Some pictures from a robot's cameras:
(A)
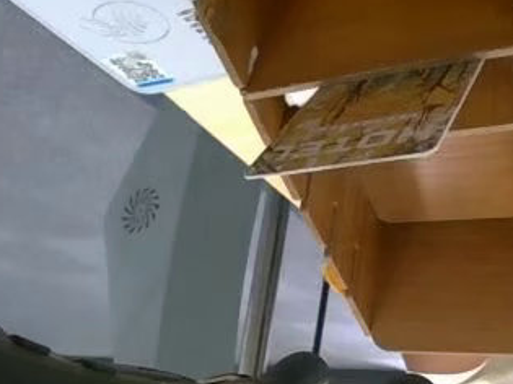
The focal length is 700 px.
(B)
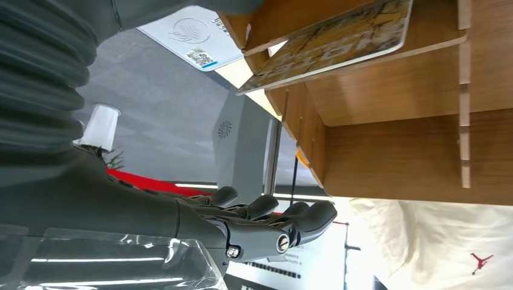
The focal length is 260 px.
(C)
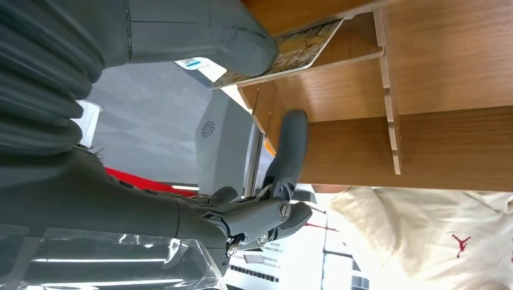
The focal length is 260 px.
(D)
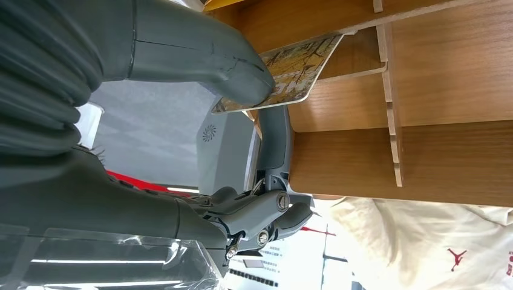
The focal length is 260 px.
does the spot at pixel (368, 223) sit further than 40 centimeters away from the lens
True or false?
True.
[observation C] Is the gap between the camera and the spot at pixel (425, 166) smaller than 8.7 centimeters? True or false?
False.
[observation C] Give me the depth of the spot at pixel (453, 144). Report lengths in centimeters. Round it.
Roughly 20 centimeters.
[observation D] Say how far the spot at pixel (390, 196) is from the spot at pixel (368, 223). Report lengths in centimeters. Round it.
I get 46 centimeters.
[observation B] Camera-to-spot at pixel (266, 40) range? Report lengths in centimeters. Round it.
The spot at pixel (266, 40) sits about 14 centimeters away.
